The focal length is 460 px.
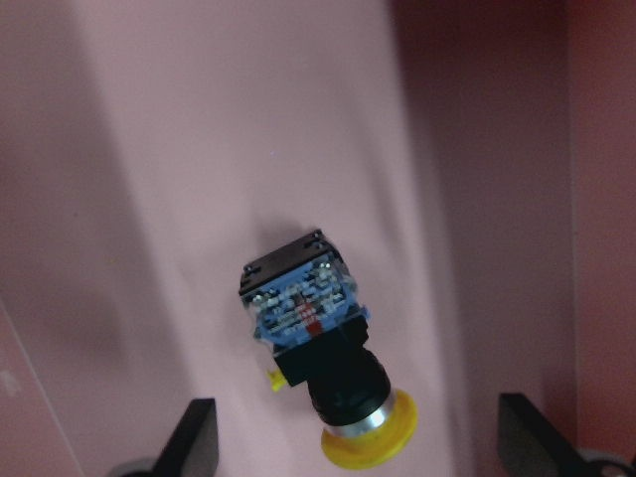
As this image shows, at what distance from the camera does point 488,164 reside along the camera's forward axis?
169mm

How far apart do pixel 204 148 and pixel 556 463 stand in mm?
135

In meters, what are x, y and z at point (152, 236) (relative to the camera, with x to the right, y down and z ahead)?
(-0.058, -0.001, 0.162)

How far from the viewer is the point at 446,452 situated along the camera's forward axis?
0.207 m

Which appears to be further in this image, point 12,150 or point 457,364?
point 457,364

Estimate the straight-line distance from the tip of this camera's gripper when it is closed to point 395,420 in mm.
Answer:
18

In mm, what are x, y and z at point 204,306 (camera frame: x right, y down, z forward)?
(-43, 25, 172)

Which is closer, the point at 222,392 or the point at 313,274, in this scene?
the point at 313,274

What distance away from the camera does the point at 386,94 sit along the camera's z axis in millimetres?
157

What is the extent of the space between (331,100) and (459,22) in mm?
50

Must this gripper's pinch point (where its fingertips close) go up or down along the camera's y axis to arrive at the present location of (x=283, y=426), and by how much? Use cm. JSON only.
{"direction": "down", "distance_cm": 2.0}

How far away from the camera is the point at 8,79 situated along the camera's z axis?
0.465 feet

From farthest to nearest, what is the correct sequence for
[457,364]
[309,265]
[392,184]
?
1. [457,364]
2. [392,184]
3. [309,265]

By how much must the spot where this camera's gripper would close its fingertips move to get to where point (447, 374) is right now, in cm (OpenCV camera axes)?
(4.2, -0.1, 3.4)

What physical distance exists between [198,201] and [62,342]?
7.3cm

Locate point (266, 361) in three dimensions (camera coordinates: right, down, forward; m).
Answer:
(-0.021, 0.048, 0.183)

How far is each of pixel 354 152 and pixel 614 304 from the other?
11.4 centimetres

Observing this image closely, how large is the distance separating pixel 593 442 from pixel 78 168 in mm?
239

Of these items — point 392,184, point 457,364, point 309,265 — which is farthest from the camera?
point 457,364

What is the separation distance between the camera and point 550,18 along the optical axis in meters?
0.157

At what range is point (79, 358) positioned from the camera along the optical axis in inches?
6.73

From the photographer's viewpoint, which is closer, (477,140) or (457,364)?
(477,140)

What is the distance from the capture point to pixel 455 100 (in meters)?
0.161

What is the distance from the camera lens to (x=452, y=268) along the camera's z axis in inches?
7.10

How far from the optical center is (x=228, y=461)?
0.635ft

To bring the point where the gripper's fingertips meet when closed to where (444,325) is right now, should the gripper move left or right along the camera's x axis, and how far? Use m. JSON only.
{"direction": "right", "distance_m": 0.039}
